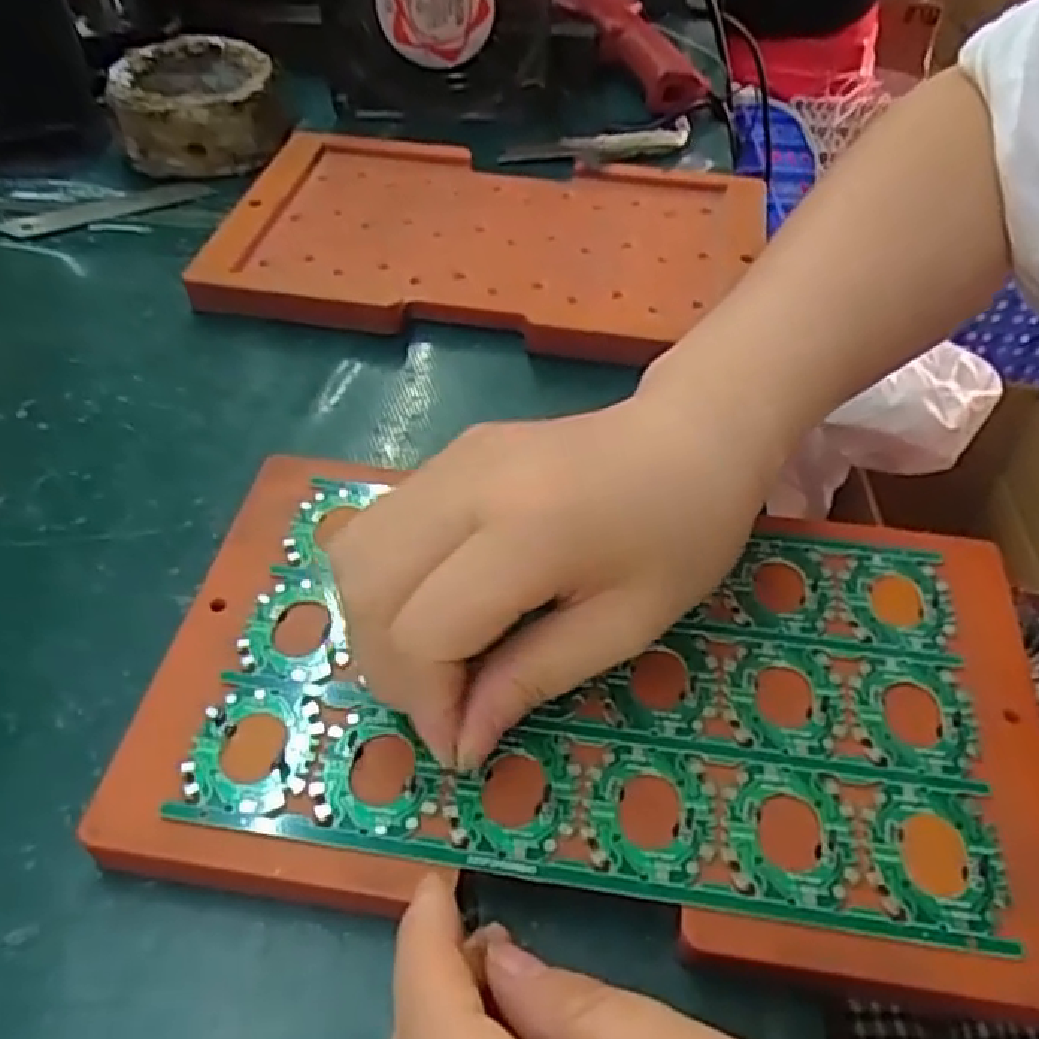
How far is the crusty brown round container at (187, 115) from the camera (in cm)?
48.4
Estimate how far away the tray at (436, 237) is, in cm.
42.4
